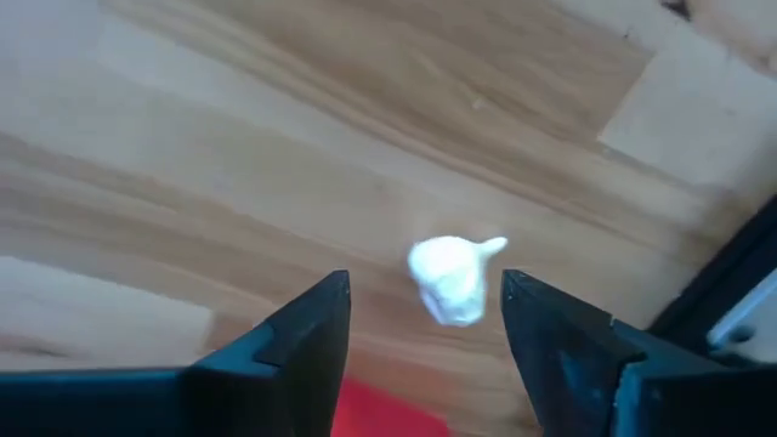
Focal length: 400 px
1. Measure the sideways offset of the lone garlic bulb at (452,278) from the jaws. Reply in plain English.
The left-right offset of the lone garlic bulb at (452,278) with respect to the end effector is 1.2 centimetres right.
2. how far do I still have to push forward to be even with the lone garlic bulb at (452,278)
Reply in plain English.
The gripper's remaining advance to be level with the lone garlic bulb at (452,278) is 4.2 centimetres.
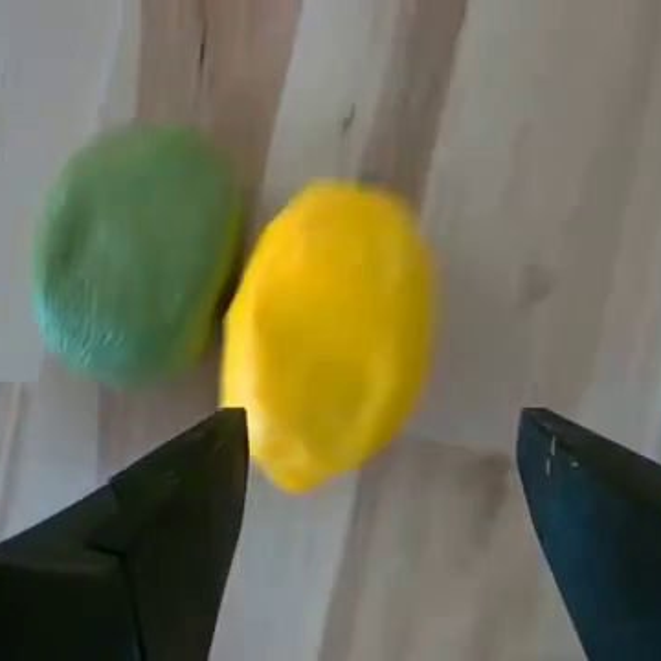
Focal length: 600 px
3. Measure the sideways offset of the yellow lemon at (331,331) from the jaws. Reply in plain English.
The left-right offset of the yellow lemon at (331,331) with respect to the end effector is 1.1 centimetres left.
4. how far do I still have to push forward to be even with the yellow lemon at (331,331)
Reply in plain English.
The gripper's remaining advance to be level with the yellow lemon at (331,331) is 2.0 centimetres.
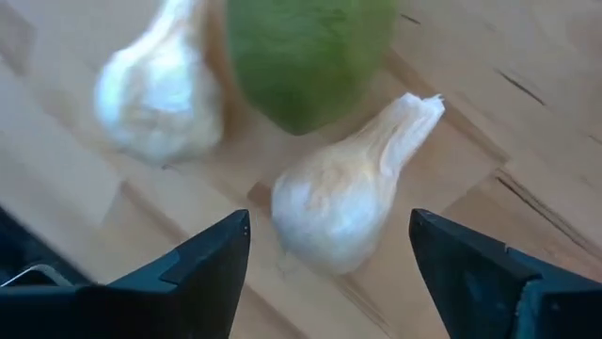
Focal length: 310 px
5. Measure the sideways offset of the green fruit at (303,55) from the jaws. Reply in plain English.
The left-right offset of the green fruit at (303,55) with respect to the end effector is 1.1 centimetres left.
